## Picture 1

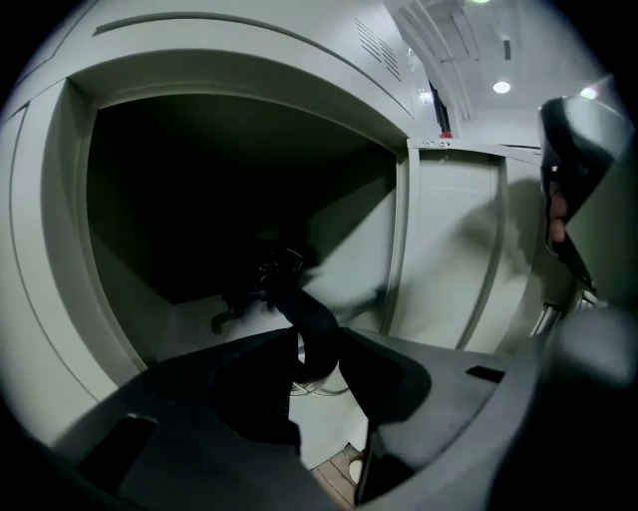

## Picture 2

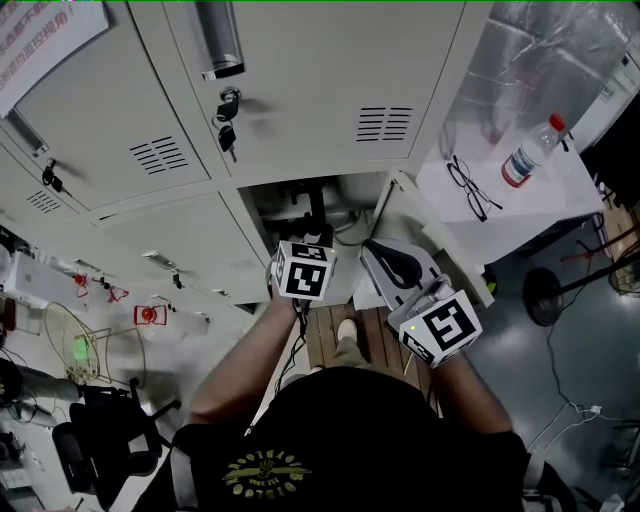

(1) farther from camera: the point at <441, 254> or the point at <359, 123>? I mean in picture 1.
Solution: The point at <441, 254>, by depth.
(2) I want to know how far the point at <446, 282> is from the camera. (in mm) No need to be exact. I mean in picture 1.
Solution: About 136 mm from the camera.
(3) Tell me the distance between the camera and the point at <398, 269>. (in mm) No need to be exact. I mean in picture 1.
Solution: 160 mm or so.
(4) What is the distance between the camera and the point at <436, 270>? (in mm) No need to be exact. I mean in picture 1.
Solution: Depth: 143 mm.
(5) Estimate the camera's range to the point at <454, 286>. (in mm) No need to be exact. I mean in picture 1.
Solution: About 130 mm.
